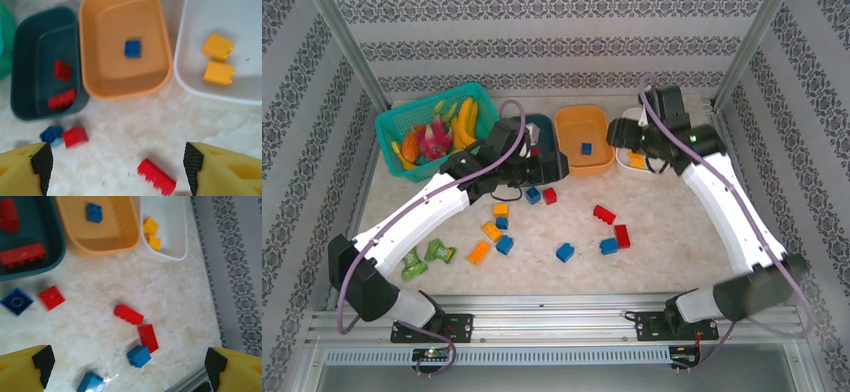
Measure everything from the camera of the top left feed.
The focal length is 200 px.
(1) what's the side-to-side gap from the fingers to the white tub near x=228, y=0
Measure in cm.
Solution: Just about 21.6 cm right.
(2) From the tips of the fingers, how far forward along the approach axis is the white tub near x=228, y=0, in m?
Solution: I'd say 0.339 m.
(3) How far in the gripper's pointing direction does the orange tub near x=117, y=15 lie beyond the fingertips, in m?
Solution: 0.398 m more.
